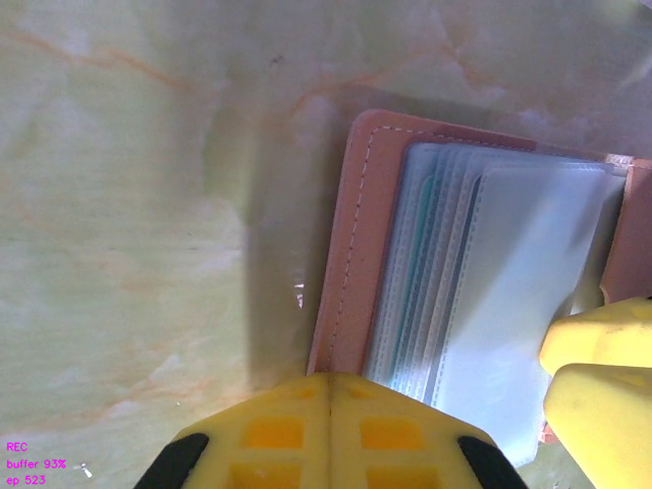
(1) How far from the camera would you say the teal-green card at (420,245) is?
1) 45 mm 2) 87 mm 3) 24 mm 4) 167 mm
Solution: 2
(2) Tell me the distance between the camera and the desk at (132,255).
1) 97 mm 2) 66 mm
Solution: 2
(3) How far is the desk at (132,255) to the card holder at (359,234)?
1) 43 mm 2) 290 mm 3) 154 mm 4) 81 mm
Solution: 1
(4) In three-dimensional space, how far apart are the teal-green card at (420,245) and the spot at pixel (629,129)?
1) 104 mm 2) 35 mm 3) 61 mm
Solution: 1
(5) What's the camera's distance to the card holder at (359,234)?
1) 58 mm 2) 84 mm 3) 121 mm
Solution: 2
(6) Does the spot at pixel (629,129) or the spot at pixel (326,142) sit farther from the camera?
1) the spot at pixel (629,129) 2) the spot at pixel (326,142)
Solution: 1
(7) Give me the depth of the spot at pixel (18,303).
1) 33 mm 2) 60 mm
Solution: 2
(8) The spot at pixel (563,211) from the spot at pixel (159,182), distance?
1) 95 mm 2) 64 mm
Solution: 1
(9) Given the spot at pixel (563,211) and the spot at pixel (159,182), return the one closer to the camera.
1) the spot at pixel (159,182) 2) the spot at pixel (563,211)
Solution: 1
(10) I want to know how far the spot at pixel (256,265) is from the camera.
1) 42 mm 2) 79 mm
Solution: 2
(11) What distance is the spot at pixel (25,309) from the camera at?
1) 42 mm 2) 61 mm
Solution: 2
